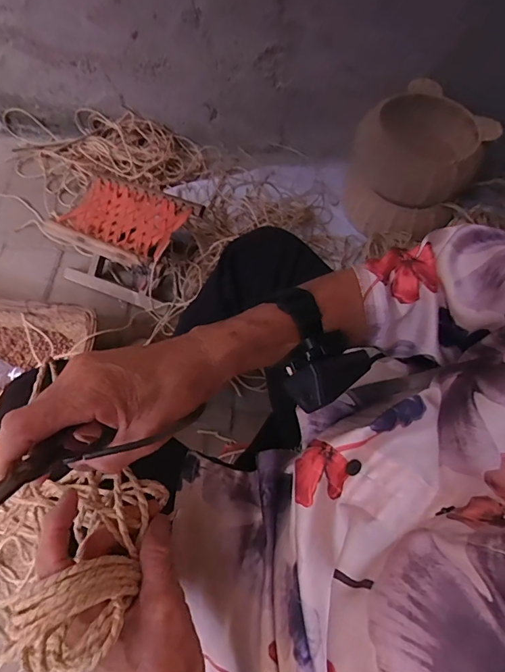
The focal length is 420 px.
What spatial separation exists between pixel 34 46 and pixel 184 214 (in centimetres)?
66.5

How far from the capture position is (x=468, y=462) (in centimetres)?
25.8

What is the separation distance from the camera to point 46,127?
1358 mm

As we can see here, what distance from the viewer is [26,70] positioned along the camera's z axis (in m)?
1.178

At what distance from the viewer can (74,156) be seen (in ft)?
4.285

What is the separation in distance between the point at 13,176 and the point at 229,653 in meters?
1.381

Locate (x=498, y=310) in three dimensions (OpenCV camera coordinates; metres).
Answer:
(0.164, -0.017, 0.287)

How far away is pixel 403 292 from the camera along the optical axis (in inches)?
13.36

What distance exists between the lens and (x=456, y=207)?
1.140m

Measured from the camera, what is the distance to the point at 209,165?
137.6cm

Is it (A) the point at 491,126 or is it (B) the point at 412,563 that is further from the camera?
(A) the point at 491,126

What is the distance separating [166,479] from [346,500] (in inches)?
6.35

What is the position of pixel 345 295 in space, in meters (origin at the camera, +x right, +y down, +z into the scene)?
(0.072, -0.032, 0.329)

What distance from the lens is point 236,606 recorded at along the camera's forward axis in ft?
1.129

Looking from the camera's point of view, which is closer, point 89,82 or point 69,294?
point 69,294

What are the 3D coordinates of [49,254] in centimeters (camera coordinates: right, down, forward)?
(-55.4, -22.3, 113.6)

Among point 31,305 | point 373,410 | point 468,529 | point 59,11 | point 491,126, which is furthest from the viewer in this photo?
point 491,126

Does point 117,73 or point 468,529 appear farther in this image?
point 117,73

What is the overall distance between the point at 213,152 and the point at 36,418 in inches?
52.18

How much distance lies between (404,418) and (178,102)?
130.7 cm

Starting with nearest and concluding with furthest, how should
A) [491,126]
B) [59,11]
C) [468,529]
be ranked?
[468,529], [59,11], [491,126]

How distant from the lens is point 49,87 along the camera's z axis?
48.37 inches

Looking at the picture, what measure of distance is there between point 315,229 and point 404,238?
251 millimetres
